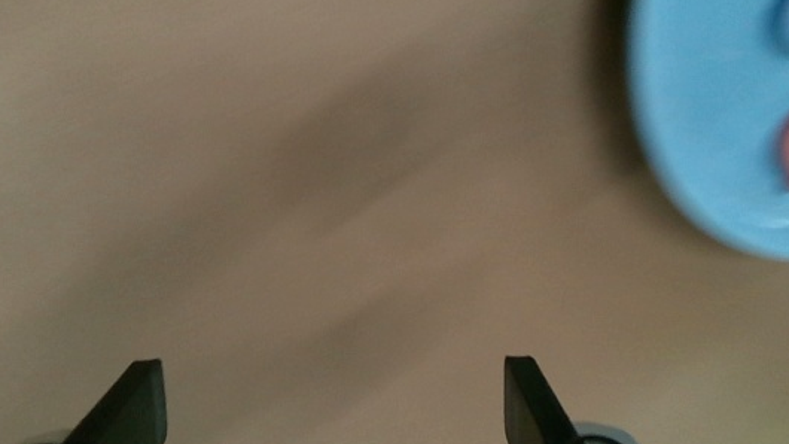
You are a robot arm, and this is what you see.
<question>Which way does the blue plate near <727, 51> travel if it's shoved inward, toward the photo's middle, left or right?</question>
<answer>Left.</answer>
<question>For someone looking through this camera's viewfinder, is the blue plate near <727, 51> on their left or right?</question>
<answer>Right.</answer>
